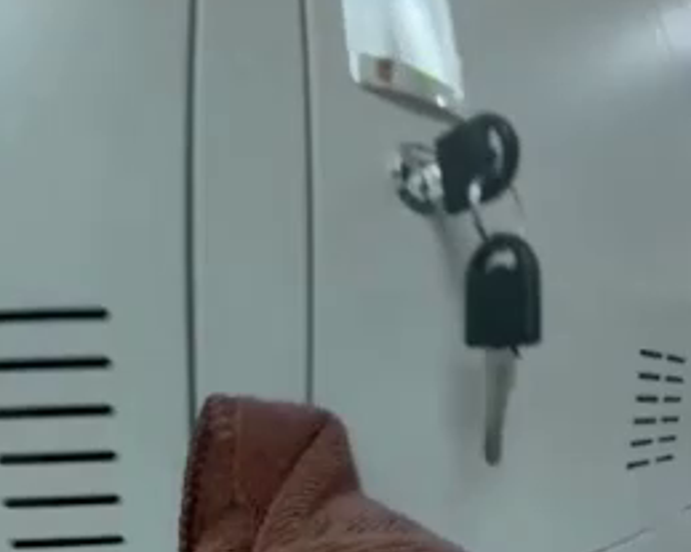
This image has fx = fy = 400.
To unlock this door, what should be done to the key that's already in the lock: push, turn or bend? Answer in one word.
Turn
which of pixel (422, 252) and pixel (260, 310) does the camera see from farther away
pixel (422, 252)
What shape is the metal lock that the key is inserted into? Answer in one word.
Round
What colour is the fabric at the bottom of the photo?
Reddish brown
